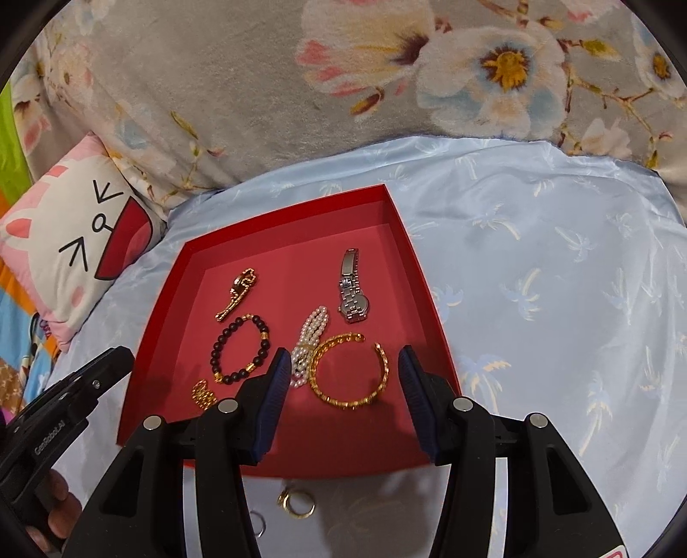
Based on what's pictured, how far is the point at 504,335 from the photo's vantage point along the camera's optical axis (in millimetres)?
170

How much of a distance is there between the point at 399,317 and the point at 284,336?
0.097 metres

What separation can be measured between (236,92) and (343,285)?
1.043ft

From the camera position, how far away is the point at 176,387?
7.90 inches

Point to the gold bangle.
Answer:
(350,372)

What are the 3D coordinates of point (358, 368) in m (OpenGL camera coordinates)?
(0.010, -0.064, -0.184)

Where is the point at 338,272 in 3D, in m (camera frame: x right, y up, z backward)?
(-0.004, 0.007, -0.252)

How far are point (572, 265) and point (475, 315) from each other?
11.8 cm

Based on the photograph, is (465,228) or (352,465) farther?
(465,228)

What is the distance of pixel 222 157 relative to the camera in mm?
389

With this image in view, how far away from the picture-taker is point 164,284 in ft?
0.764

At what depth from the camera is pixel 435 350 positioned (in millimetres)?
157

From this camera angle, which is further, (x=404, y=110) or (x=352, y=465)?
(x=404, y=110)

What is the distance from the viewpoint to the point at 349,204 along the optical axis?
0.266m

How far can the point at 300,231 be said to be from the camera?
11.22 inches

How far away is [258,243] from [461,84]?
325mm

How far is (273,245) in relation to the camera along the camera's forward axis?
295 mm

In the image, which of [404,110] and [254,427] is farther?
[404,110]
